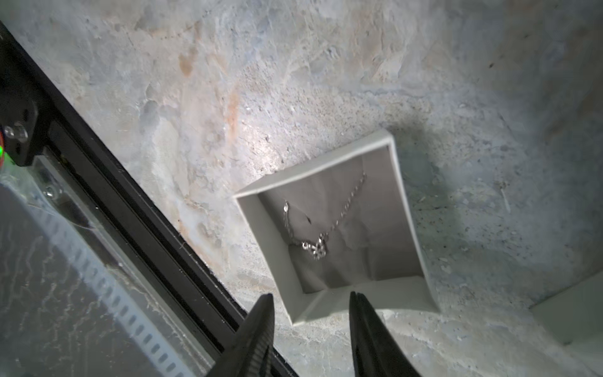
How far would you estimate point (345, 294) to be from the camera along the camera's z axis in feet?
0.438

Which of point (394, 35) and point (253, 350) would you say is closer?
point (253, 350)

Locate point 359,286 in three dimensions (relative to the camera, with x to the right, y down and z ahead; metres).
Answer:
(0.033, 0.058, 0.132)

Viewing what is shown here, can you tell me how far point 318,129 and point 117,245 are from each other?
0.198 meters

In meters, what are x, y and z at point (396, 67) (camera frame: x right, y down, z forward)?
(0.043, -0.054, 0.103)

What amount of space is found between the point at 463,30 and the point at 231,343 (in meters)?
0.147

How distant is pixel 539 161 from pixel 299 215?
0.119 m

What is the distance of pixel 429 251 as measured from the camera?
115 millimetres

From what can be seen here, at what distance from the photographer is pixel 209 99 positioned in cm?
13.5

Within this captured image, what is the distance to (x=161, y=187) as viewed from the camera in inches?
6.36

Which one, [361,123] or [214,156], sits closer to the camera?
[361,123]

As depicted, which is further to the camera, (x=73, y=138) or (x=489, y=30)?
(x=73, y=138)

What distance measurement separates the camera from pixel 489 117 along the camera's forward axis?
97 mm

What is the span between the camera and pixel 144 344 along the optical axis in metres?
0.198

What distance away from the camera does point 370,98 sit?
0.109 metres

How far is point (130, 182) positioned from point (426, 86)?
21.3 centimetres

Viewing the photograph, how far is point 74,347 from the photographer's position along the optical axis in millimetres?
238
